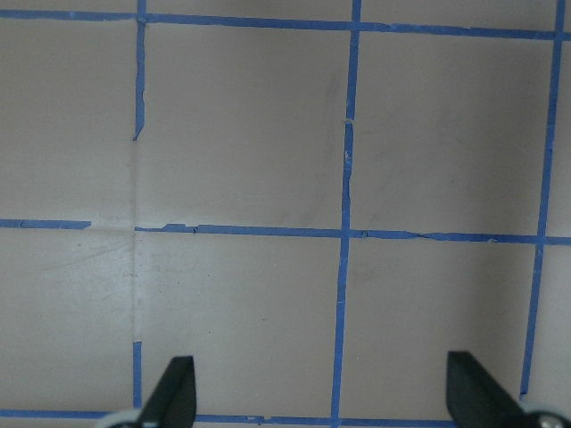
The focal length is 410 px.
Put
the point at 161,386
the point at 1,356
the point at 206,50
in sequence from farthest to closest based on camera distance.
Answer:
the point at 1,356 → the point at 206,50 → the point at 161,386

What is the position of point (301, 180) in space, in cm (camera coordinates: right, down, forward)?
(1.2, -3.7, 48.9)

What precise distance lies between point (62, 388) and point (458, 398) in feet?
1.730

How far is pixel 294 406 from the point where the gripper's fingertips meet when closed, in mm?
402

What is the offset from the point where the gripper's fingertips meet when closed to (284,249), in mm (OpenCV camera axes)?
(-19, -14, 337)

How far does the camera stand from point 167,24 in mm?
469

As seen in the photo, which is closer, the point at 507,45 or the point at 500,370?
the point at 507,45

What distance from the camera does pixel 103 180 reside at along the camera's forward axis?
0.485 meters

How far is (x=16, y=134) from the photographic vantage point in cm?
47.8

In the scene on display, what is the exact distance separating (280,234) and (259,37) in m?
0.230

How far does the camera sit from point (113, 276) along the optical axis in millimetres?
496

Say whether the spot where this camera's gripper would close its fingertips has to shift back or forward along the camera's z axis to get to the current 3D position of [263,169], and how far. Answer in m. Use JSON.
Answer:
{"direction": "forward", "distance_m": 0.328}

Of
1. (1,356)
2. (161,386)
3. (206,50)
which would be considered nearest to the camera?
(161,386)

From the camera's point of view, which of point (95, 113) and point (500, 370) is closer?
point (95, 113)

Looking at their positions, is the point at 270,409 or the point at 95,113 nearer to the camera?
the point at 95,113

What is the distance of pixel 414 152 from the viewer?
489 millimetres

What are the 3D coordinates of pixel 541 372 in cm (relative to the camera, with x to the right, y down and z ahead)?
(31.6, 20.4, 51.8)

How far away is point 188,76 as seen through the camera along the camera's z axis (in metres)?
0.475

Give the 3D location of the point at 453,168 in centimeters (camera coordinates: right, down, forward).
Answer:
(19.4, -5.2, 49.1)

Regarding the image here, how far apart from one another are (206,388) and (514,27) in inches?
22.35

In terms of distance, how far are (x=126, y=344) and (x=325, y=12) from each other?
1.509 ft

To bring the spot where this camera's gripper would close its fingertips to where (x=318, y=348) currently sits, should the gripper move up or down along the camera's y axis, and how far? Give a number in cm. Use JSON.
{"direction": "down", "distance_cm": 10.9}

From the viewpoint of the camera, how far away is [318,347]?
0.510m

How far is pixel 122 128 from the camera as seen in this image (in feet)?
1.573

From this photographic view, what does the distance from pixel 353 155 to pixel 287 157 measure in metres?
0.078

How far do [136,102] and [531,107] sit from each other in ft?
1.516

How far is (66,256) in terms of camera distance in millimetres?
493
